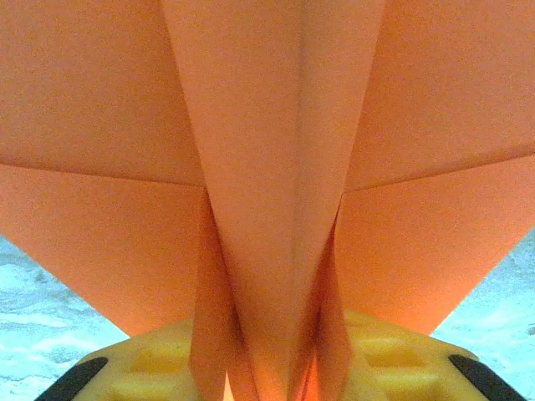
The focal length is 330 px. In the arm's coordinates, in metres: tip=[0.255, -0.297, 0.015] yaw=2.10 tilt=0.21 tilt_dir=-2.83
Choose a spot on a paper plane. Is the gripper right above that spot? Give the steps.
Paper plane: pixel (267, 167)
Going straight down, the gripper lands at: (276, 324)
Gap right in the image ≈ -0.001 m
Gap up in the image ≈ 0.047 m
Image right, in the arm's axes = (cos(yaw), sin(yaw)) = (cos(2.10), sin(2.10)) = (-0.505, 0.863)
Image up, in the arm's axes = (-sin(yaw), cos(yaw)) = (-0.863, -0.505)
Move = gap right · image right + gap up · image up = -0.001 · (-0.505, 0.863) + 0.047 · (-0.863, -0.505) = (-0.040, -0.025) m
New position = tip + move = (0.255, -0.297) + (-0.040, -0.025) = (0.215, -0.322) m
Distance to move = √((-0.040)² + (-0.025)²) = 0.047 m
Lined up (within 0.02 m)? 0.047 ≥ 0.02, so no
